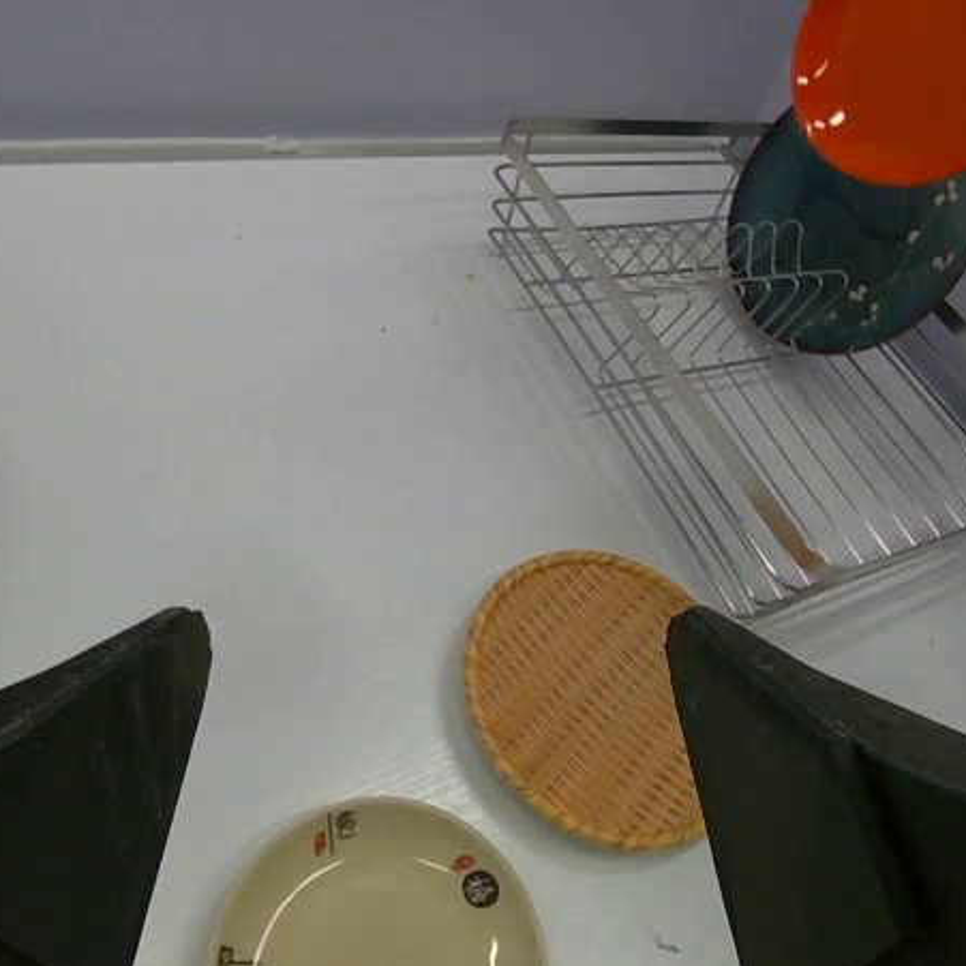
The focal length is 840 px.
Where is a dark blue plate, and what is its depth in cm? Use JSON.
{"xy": [900, 245], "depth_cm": 63.5}
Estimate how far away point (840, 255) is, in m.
0.672
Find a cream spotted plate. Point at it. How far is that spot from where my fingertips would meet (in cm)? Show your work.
Where the fingertips would meet: at (437, 617), depth ≈ 14.9 cm
Cream spotted plate: at (382, 915), depth ≈ 38.5 cm
Ahead = object depth - fingertip depth = 38.5 - 14.9 = 23.6 cm
Right of the fingertips ≈ -3.5 cm
Down from the fingertips ≈ 16.3 cm
Straight-line distance = sqrt(ahead^2 + right^2 + down^2) = sqrt(23.6^2 + (-3.5)^2 + 16.3^2) = 28.9 cm
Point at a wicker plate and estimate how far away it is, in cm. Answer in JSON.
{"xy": [566, 673], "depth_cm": 47.9}
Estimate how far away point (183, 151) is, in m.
0.659
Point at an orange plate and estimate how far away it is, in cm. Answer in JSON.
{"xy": [915, 91], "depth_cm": 48.4}
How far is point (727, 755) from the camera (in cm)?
11.8
